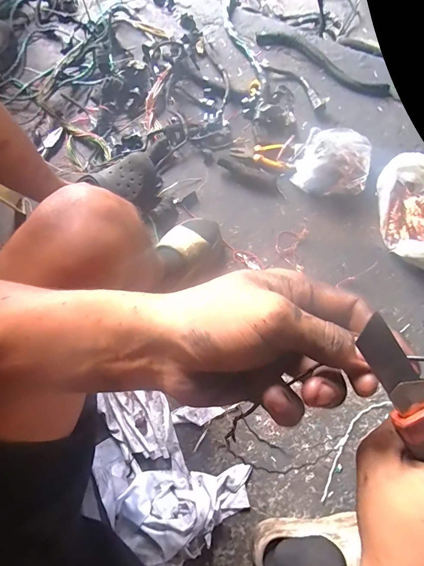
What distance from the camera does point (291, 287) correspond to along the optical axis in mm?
187

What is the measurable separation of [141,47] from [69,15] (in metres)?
0.243

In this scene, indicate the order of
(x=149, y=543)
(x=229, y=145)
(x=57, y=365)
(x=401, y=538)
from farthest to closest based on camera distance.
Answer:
(x=229, y=145)
(x=149, y=543)
(x=57, y=365)
(x=401, y=538)

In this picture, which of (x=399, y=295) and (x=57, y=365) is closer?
(x=57, y=365)

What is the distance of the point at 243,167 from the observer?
805 millimetres

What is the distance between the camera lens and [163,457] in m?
0.667

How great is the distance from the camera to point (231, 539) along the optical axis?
0.623 metres

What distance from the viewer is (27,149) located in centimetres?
51.5

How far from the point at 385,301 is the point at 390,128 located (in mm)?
438

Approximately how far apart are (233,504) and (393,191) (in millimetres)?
753

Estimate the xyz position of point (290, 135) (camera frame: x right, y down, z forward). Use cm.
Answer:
(19.7, -36.9, 81.6)

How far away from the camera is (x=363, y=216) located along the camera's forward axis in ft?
2.513

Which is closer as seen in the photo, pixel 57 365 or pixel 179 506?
pixel 57 365

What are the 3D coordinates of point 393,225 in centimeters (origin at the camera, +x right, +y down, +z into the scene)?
(41.5, -13.1, 74.2)

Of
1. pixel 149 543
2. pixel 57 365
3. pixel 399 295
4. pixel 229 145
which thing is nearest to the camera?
pixel 57 365

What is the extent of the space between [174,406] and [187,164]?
0.577 metres

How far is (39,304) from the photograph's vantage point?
0.648 feet

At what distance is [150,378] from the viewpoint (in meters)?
0.180

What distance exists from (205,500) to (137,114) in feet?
2.979

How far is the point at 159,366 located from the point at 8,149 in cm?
49.8

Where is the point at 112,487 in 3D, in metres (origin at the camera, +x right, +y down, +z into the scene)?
(-0.196, 0.404, 0.643)

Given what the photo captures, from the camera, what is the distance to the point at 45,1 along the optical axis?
0.923 m

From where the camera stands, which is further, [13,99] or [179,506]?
[13,99]
